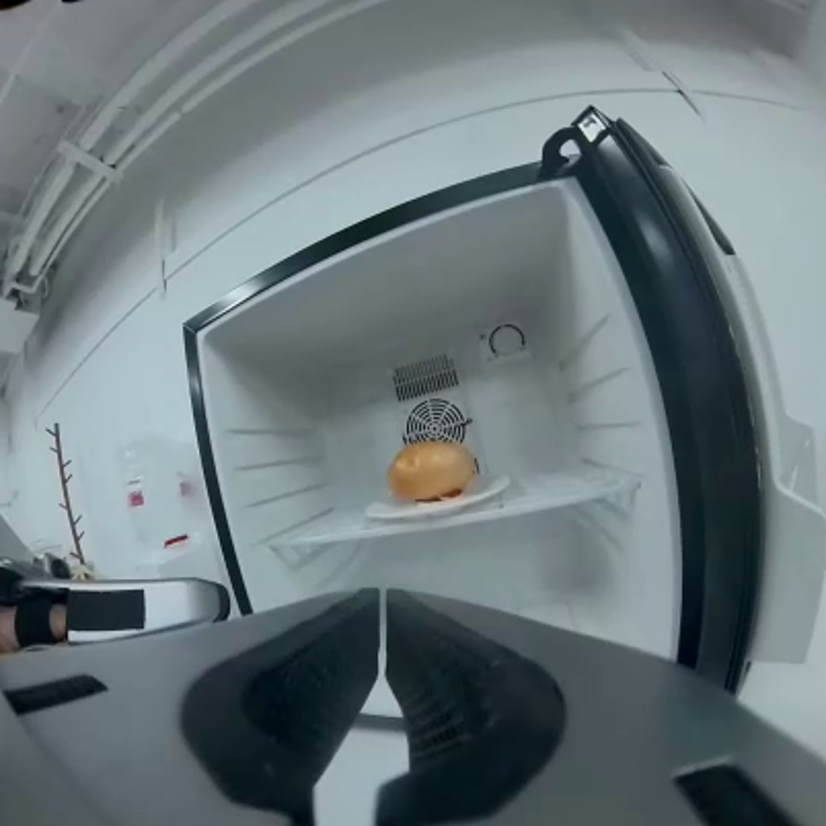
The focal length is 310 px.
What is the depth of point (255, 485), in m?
0.326
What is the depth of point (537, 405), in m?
0.382
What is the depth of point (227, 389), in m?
0.317
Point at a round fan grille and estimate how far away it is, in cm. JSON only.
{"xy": [438, 420], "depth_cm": 42.1}
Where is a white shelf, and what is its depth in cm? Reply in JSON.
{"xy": [580, 500], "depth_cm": 21.9}
